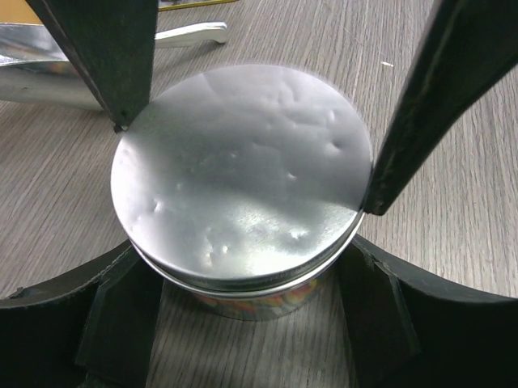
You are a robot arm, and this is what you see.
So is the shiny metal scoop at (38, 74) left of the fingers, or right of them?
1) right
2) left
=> 2
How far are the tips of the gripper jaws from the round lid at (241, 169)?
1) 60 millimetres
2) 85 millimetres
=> 1
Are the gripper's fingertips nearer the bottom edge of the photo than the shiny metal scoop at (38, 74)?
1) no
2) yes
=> 2
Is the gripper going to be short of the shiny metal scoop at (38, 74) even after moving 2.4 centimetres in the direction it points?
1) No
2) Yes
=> 2
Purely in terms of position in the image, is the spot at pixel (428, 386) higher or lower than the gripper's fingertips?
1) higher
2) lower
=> 2
